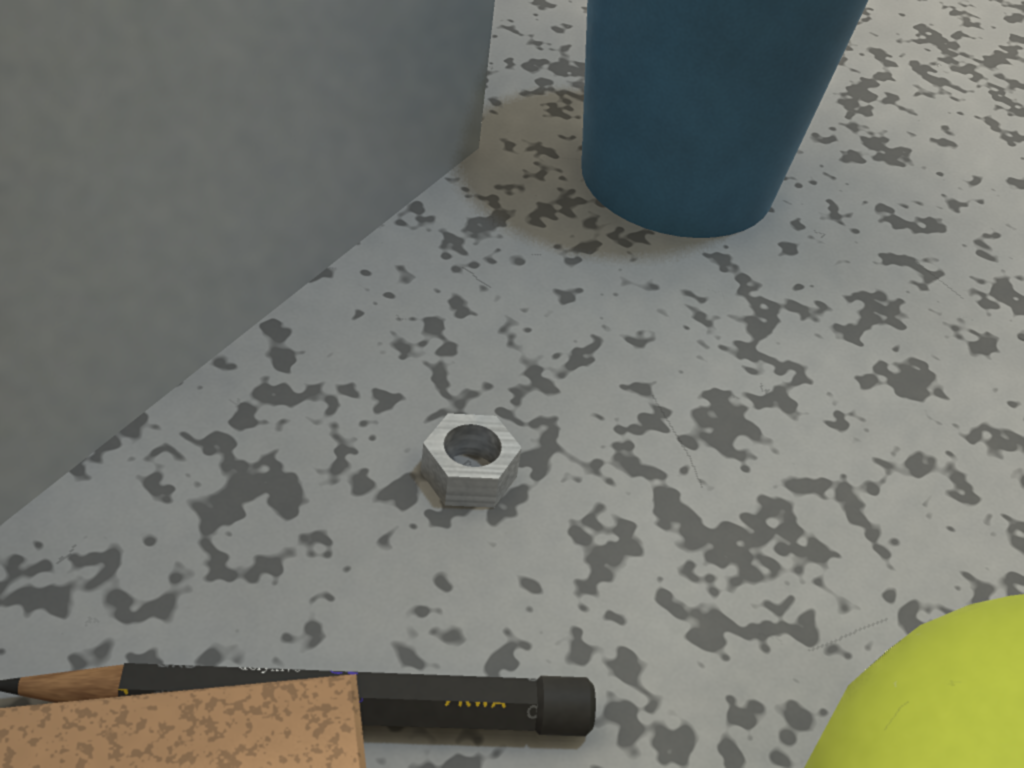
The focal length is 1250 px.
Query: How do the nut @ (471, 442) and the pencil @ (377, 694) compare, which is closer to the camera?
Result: pencil
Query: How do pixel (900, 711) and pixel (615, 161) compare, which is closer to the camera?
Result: pixel (900, 711)
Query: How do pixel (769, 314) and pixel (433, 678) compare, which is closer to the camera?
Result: pixel (433, 678)
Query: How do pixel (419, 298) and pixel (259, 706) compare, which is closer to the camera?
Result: pixel (259, 706)
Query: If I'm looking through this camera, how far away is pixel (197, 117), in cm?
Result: 21.7
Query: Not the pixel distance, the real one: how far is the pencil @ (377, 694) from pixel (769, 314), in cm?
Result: 13.7
